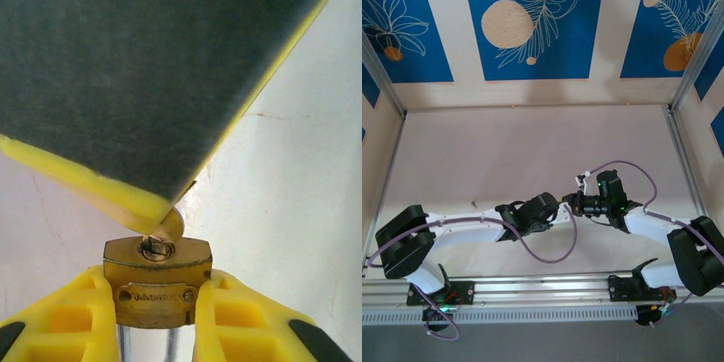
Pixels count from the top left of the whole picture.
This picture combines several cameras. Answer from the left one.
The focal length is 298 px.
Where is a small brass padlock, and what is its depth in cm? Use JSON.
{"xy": [156, 264], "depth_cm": 7.8}
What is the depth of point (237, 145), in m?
0.164
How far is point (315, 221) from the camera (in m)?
0.140
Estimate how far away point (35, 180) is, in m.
0.278
